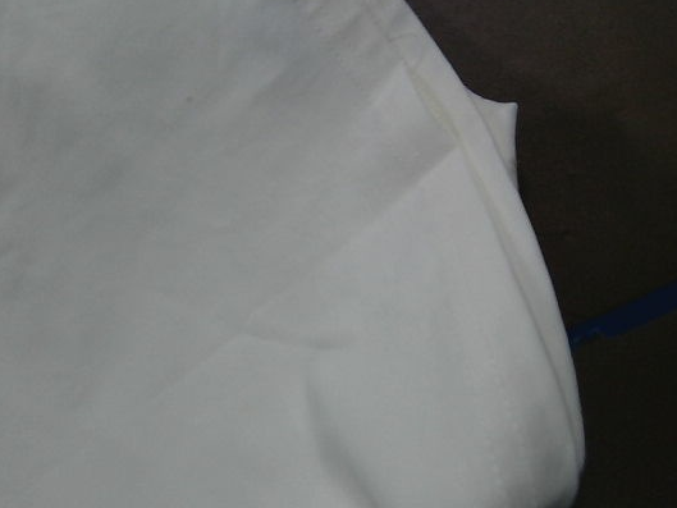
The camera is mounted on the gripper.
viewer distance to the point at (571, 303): 22.7 cm
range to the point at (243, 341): 24.2 cm
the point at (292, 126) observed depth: 23.8 cm
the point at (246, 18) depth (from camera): 23.3 cm
